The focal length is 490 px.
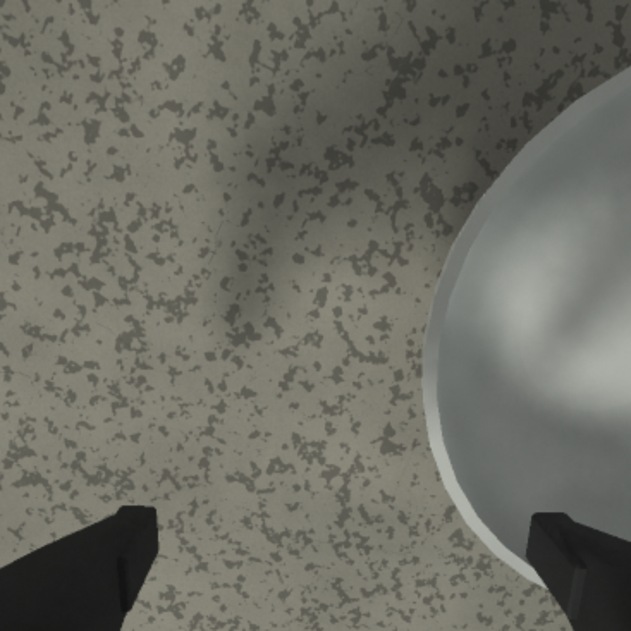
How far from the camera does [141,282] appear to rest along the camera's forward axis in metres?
0.143

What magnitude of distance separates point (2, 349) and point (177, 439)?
0.190ft

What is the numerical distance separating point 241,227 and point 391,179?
44 millimetres

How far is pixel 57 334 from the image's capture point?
14.4cm

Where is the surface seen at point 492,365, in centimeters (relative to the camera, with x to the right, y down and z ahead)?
(5.2, 1.5, 14.5)

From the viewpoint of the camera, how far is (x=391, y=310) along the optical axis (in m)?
0.147

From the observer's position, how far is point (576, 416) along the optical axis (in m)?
0.149

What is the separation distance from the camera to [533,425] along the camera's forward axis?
0.486 ft

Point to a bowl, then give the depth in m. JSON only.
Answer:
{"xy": [630, 320], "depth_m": 0.145}

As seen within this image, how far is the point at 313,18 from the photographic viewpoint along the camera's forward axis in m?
0.135

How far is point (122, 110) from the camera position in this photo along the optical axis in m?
0.136

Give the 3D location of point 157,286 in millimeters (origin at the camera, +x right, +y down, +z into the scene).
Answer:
(-46, -8, 143)

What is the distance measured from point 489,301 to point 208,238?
81 mm

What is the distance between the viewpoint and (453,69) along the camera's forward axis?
13.8cm

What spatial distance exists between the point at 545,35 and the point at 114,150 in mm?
118
